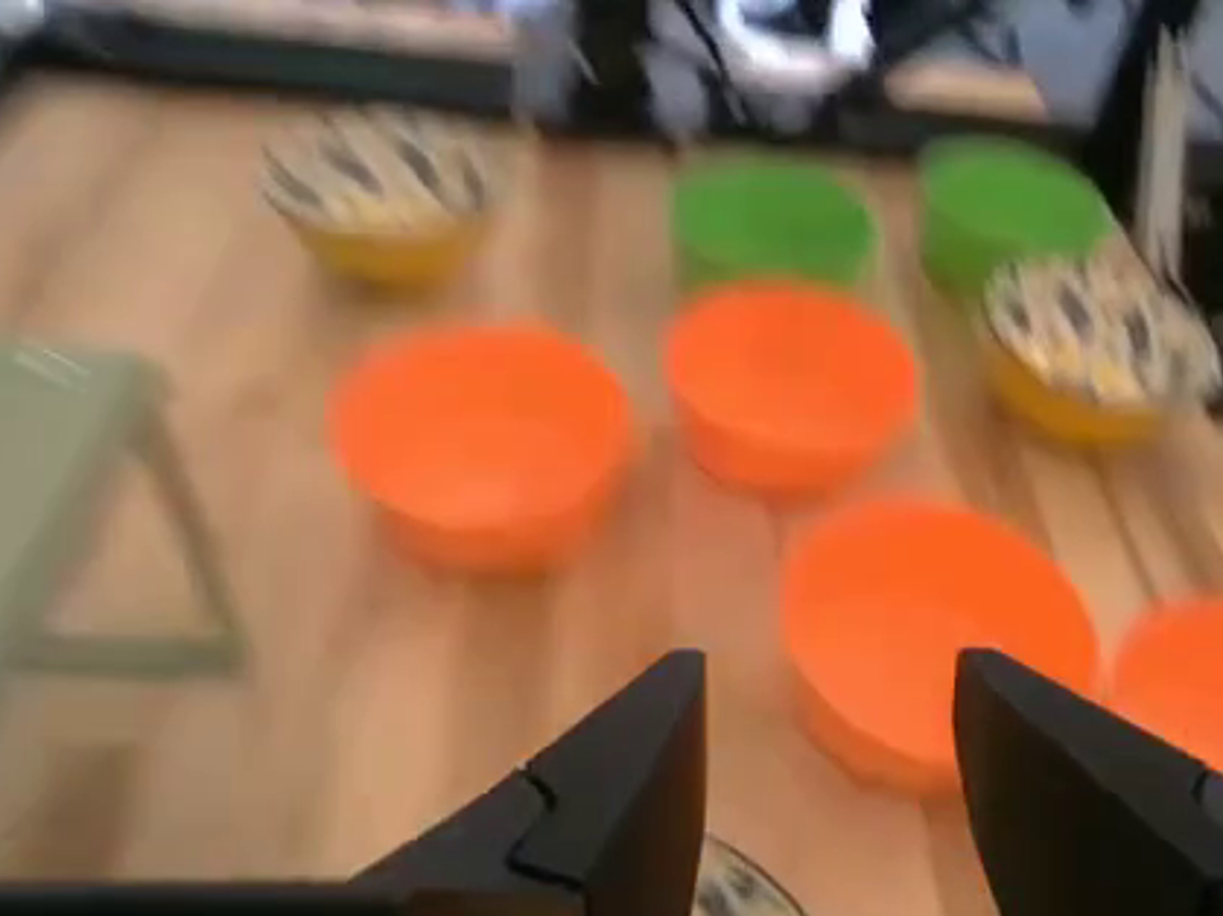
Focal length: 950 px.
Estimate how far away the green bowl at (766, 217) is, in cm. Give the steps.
True span ≈ 11.4 cm
Edge pixels: (672, 224), (871, 224)
Apparent span = 871 - 672 = 199 px
Depth = focal length × true span / apparent span = 950 × 11.4 / 199 = 54.4 cm
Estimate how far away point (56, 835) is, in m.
0.292
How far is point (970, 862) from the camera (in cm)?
33.0
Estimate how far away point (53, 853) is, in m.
0.288
